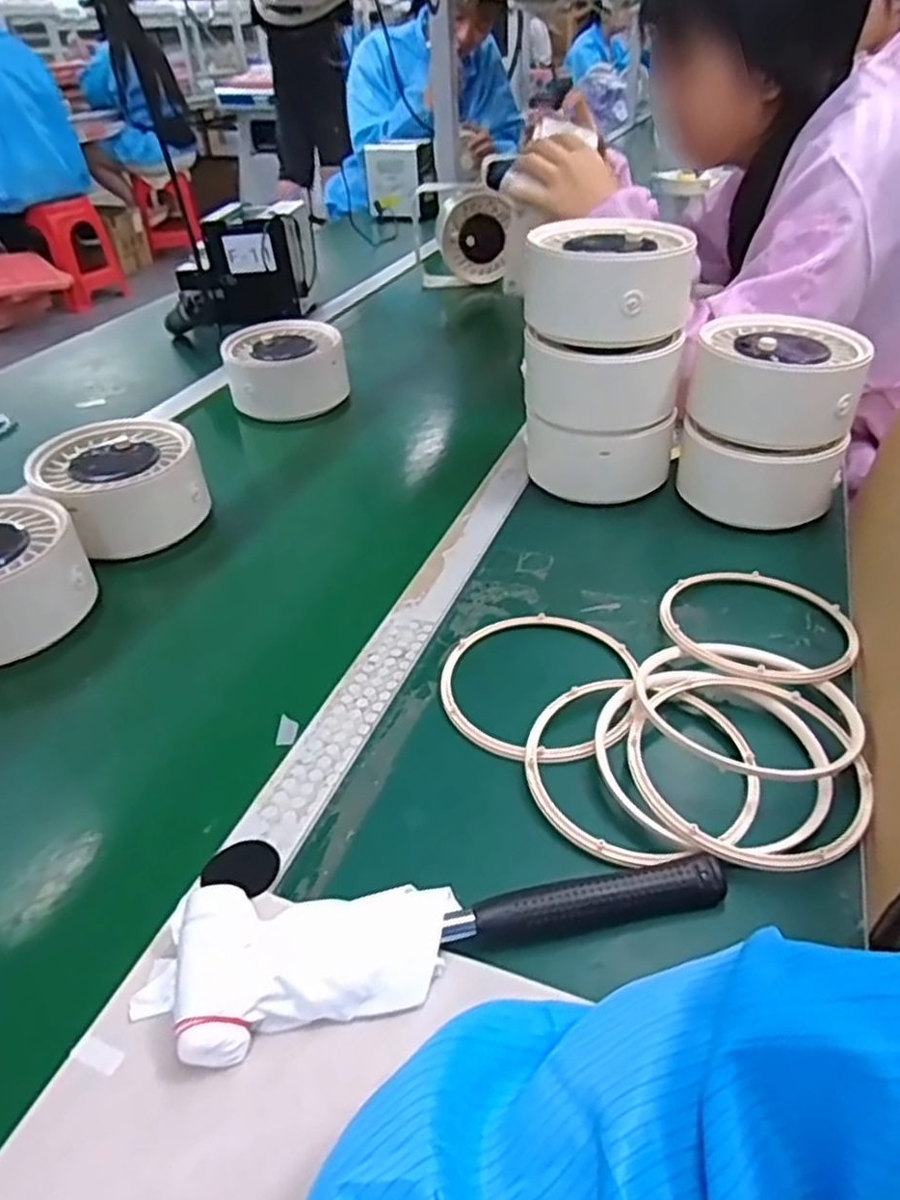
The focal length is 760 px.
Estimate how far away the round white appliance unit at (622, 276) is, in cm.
64.7
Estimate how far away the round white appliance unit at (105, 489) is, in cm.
69.4
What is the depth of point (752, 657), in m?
0.550
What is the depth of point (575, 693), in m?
0.509
